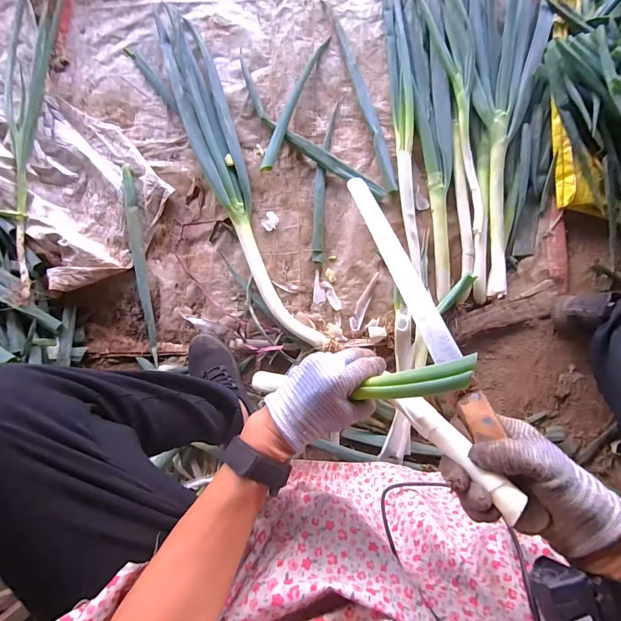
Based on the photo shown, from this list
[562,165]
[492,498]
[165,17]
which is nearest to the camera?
[492,498]

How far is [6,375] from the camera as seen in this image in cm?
29.7

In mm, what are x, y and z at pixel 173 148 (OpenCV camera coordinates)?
(-317, -377, 794)

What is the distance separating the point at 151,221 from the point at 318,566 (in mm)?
716

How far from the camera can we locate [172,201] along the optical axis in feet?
2.52

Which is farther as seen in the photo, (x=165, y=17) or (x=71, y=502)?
(x=165, y=17)

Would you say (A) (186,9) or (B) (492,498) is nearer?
(B) (492,498)

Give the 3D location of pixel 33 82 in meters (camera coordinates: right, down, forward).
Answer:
(-0.657, -0.540, 0.809)

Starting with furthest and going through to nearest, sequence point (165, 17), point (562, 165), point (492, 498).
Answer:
point (165, 17)
point (562, 165)
point (492, 498)

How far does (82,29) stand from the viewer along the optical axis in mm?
851

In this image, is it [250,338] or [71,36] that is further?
[71,36]

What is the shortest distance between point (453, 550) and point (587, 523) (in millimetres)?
168

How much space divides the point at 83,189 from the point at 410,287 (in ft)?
2.62

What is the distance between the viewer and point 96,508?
11.40 inches

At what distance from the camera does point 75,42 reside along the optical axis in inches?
33.32

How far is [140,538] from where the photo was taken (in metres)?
0.30

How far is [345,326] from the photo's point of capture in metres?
0.71

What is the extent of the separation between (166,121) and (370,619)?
37.71 inches

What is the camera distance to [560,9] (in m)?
0.73

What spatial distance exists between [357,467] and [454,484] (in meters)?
0.31

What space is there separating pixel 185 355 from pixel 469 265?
62.2 centimetres

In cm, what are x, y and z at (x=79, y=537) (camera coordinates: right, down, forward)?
(-19.0, 18.6, 28.4)

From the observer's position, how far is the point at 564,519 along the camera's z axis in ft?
0.85
